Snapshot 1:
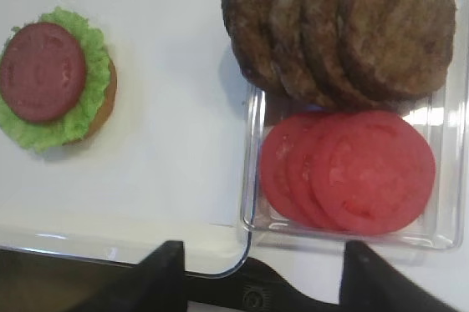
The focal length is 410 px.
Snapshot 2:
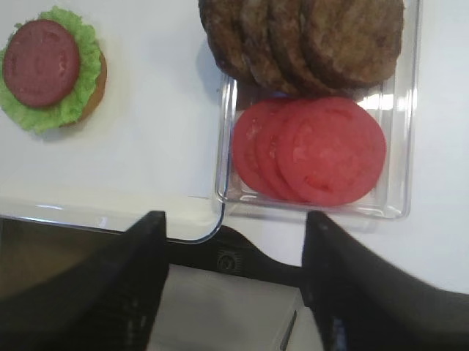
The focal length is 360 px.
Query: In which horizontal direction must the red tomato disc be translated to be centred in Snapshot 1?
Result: Left.
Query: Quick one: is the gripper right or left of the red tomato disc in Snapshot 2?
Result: Left.
